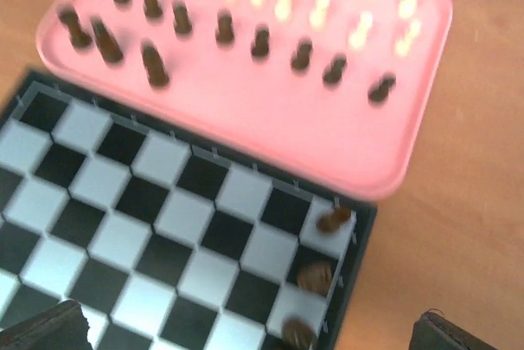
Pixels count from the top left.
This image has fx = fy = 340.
What's the z-distance of the dark pawn located at (x=332, y=75) from the camera?
[A] 272 mm
[B] 446 mm
[C] 166 mm
Answer: A
Checking: how far is the board located at (x=179, y=238) from my camera right now?
[A] 1486 mm
[B] 429 mm
[C] 230 mm
[D] 798 mm
Answer: C
Please report the distance between the fingertips and the pink tray located at (x=322, y=133).
[A] 208 mm
[B] 418 mm
Answer: A
You're looking through the wrist camera. How would you move to aim straight at the dark pawn located at (x=332, y=75)?
[A] 63 mm right, 49 mm down
[B] 63 mm left, 49 mm up
[C] 63 mm left, 49 mm down
[D] 63 mm right, 49 mm up
Answer: D
